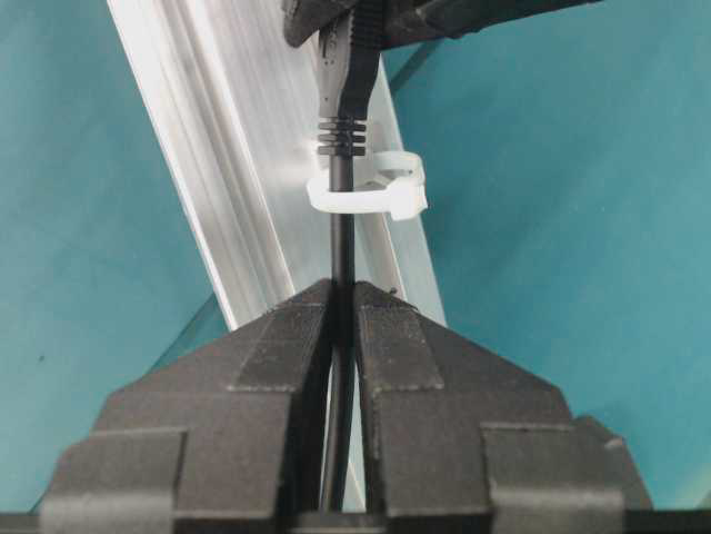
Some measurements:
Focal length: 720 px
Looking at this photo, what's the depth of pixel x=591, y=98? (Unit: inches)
9.6 inches

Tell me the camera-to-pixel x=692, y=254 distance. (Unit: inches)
10.9 inches

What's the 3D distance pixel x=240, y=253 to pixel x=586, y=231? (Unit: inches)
5.2 inches

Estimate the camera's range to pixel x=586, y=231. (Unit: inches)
10.2 inches

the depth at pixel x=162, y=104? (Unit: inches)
6.9 inches

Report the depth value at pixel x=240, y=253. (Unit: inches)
7.6 inches

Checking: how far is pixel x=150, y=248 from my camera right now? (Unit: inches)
8.3 inches

